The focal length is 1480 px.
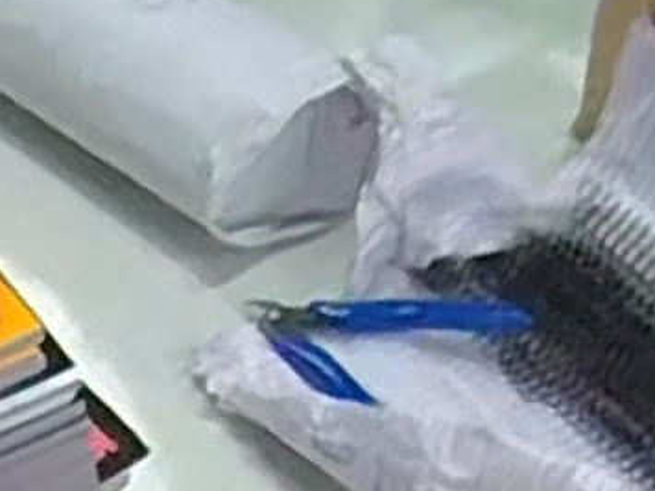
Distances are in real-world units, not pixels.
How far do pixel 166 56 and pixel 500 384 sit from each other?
207mm

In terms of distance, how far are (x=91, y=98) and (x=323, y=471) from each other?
21.6 cm

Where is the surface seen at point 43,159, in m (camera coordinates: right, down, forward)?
(-0.142, -0.043, 0.729)

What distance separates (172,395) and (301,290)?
78 millimetres

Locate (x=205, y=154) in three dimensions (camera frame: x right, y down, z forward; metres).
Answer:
(-0.053, -0.040, 0.644)

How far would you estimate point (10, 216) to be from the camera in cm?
73.3

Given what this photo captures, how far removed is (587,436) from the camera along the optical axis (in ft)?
1.991

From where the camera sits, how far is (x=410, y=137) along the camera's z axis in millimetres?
632

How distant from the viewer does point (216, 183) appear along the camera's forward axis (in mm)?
648

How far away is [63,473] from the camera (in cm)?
48.4

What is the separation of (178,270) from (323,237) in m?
0.070

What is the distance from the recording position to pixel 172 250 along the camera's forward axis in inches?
26.74

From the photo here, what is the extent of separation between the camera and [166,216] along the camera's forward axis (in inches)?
26.91

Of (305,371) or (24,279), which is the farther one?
(24,279)

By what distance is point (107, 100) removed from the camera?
0.661 metres

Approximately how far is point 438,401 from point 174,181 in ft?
0.507

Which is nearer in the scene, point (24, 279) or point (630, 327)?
point (630, 327)

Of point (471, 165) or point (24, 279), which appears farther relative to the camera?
point (24, 279)

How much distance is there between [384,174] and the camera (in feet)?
2.086

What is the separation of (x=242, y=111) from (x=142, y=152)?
0.166 feet

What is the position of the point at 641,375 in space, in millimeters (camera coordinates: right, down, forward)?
(128, 54, 629)
